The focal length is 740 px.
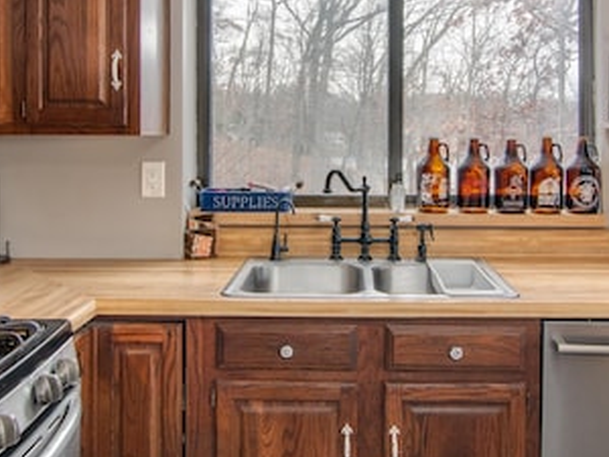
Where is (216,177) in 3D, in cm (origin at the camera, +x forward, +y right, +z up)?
(274, -32, 19)

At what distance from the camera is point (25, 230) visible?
2577mm

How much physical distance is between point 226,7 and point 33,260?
111 cm

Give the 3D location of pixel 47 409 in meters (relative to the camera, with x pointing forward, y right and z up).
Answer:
(1.49, -0.49, -0.34)

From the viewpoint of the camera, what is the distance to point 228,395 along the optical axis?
6.53 ft

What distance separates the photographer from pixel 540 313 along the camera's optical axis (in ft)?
6.27

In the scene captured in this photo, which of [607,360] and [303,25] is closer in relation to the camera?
[607,360]

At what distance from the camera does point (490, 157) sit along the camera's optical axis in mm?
2682

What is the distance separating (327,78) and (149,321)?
1.16 meters

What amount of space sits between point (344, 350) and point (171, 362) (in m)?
0.45

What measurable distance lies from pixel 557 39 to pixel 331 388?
5.06 feet

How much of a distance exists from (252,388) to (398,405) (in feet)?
1.25

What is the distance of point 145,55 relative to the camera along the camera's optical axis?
2237 mm

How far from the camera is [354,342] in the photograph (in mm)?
1957

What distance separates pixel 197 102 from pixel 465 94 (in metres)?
0.98

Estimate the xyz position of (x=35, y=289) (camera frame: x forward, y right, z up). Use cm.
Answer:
(207, -73, -16)

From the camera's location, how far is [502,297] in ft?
6.43

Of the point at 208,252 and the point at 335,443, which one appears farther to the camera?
the point at 208,252

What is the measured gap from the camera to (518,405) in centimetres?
194

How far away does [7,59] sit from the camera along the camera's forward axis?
7.08ft

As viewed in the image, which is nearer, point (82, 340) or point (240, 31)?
point (82, 340)
